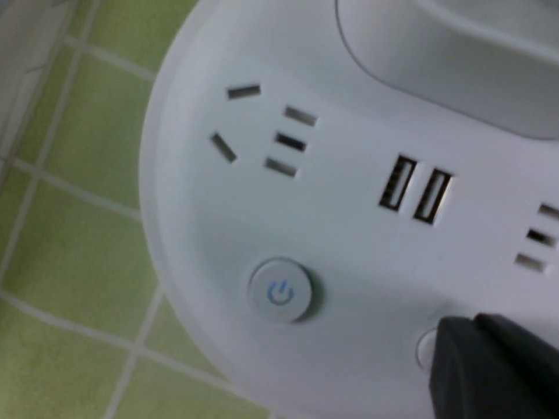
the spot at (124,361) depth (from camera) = 17 centimeters
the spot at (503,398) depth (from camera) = 9 centimeters
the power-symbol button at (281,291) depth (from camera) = 14 centimeters
